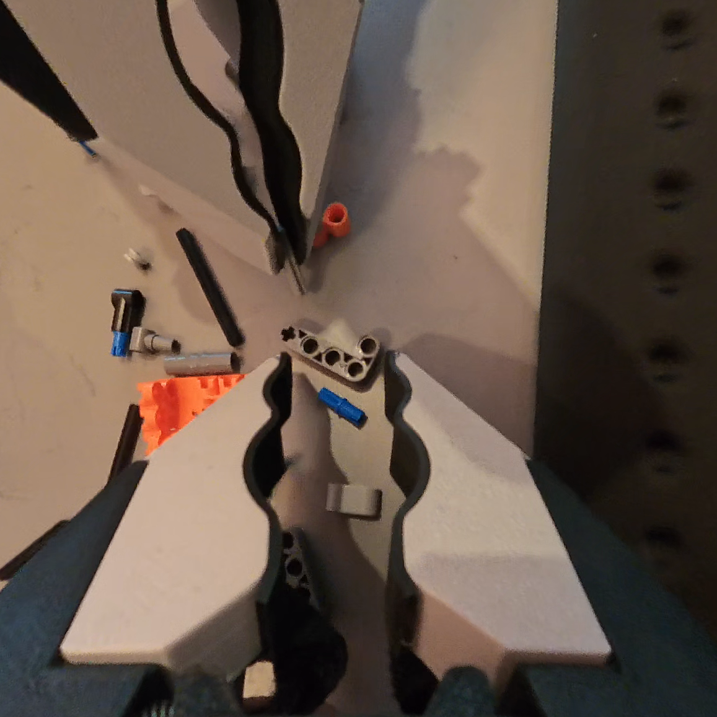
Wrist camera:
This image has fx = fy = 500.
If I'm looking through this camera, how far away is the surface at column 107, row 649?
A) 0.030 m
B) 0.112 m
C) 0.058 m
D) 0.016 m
C
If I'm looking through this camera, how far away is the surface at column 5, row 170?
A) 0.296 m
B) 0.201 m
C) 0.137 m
B
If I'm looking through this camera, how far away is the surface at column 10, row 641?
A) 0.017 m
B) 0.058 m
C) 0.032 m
B
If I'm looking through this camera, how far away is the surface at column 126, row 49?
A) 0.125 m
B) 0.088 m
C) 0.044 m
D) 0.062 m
B
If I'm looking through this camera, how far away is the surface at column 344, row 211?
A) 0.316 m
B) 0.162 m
B
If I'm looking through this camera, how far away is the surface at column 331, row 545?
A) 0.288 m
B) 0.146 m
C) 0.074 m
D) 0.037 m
B
